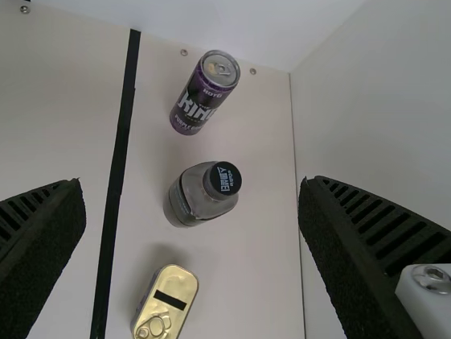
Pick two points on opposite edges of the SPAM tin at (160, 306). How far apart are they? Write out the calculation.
True size ≈ 5.8 cm
Opposite edges: (143, 299), (186, 317)
Apparent size = sqrt((186 - 143)^2 + (317 - 299)^2) = 47 px
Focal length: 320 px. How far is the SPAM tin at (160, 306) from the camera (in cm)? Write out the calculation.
Depth = focal length * true size / apparent size = 320 * 5.8 / 47 = 39.5 cm
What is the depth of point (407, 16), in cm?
40.5
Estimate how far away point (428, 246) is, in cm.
7.0
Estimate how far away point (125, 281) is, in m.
0.422
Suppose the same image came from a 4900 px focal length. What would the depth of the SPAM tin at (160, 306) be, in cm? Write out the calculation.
Depth = focal length * true size / apparent size = 4900 * 5.8 / 47 = 604.7 cm
